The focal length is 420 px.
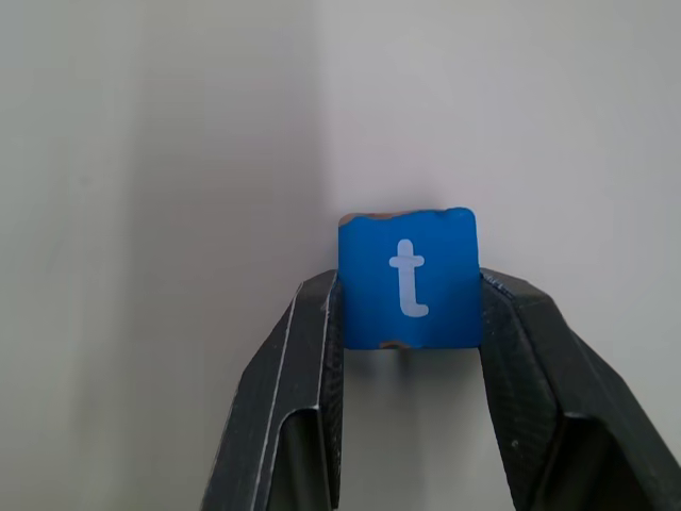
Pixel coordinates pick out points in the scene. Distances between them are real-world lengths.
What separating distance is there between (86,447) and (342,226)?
0.257 ft

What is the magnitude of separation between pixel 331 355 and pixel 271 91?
82mm

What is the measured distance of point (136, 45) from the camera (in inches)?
4.78

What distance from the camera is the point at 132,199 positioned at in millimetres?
111

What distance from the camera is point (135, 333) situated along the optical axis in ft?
0.336

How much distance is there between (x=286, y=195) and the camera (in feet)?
0.359

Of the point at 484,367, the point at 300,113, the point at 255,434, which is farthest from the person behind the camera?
the point at 300,113

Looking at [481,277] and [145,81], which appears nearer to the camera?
[481,277]

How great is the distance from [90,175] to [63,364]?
0.049 metres

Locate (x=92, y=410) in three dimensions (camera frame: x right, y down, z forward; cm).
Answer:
(-5.7, 3.7, 9.8)

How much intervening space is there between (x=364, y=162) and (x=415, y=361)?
5.2 centimetres

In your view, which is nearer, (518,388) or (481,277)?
(518,388)

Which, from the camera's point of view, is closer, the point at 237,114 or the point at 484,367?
the point at 484,367

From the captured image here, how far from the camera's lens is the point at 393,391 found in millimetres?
95

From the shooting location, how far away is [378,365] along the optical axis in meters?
0.097

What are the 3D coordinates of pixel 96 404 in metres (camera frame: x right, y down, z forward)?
(-0.057, 0.035, 0.098)

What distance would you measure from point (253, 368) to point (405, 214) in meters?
0.051

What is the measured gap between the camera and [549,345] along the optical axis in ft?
0.214

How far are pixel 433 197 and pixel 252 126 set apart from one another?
0.053 meters

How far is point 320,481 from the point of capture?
0.219 ft

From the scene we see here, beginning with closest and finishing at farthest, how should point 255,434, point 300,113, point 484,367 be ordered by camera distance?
point 255,434
point 484,367
point 300,113

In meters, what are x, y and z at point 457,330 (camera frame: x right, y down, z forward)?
(0.026, 0.016, 0.090)

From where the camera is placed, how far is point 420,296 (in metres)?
0.092
